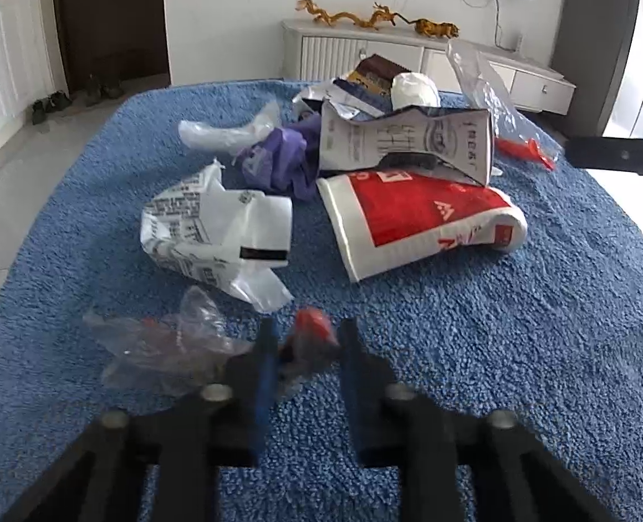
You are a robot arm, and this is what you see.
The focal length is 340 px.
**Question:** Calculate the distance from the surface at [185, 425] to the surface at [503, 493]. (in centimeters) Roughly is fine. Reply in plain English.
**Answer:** The direct distance between the surface at [185, 425] and the surface at [503, 493] works out to 7 cm.

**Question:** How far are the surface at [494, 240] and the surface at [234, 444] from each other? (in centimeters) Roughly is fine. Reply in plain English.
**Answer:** distance from the surface at [494, 240] to the surface at [234, 444] is roughly 19 cm

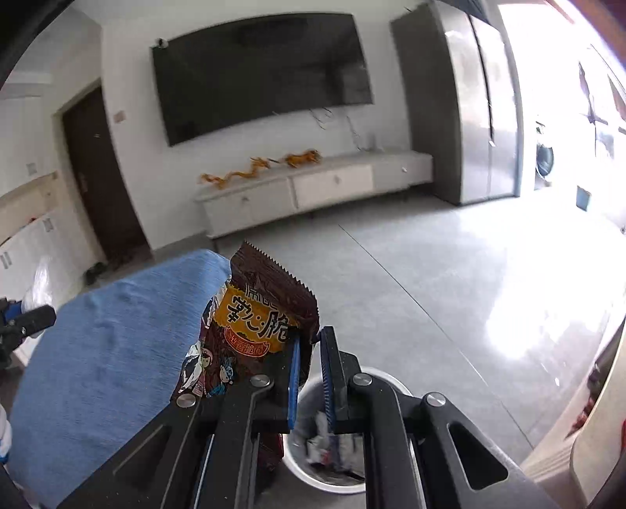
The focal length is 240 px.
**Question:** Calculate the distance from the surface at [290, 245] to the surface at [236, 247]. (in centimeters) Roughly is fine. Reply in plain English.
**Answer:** The direct distance between the surface at [290, 245] and the surface at [236, 247] works out to 38 cm.

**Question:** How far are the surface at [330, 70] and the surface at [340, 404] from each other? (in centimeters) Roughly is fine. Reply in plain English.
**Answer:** distance from the surface at [330, 70] to the surface at [340, 404] is roughly 199 cm

